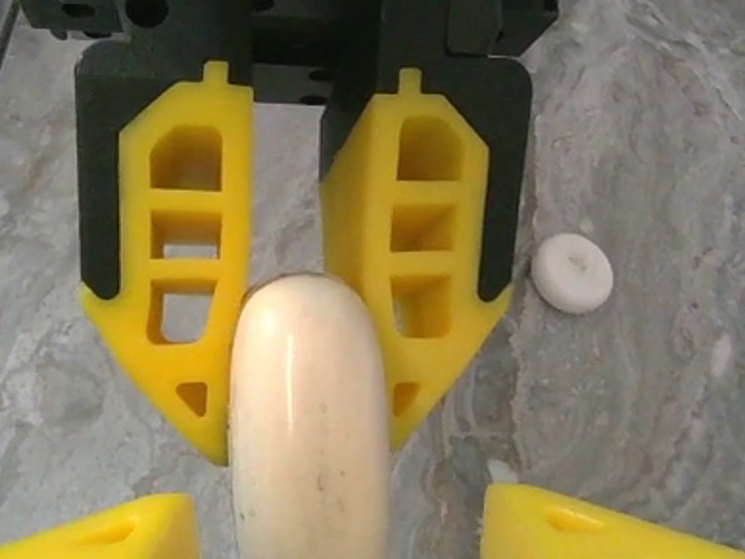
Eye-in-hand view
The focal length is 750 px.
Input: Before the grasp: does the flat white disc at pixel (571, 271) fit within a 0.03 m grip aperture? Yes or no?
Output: no
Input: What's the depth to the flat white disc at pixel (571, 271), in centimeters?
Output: The distance from the camera to the flat white disc at pixel (571, 271) is 43.6 cm.
